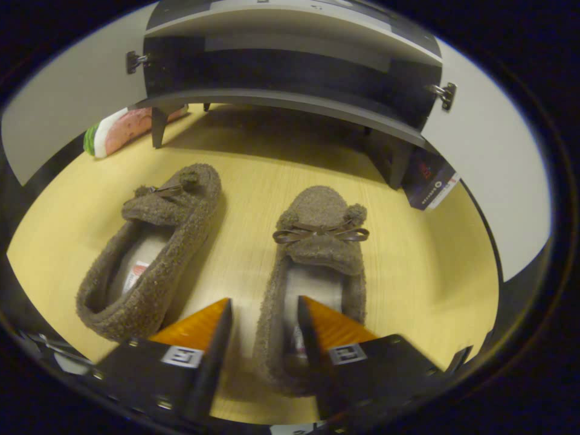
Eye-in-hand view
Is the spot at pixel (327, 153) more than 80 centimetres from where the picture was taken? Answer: no
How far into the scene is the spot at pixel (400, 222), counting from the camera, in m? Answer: Roughly 0.263 metres from the viewpoint.
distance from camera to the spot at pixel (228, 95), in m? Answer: It's roughly 0.204 metres from the lens.
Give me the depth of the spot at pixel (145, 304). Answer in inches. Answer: Close to 3.7 inches.
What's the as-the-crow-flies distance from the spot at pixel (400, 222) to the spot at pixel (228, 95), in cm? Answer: About 31.8 centimetres.
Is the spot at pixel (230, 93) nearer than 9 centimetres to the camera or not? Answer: no
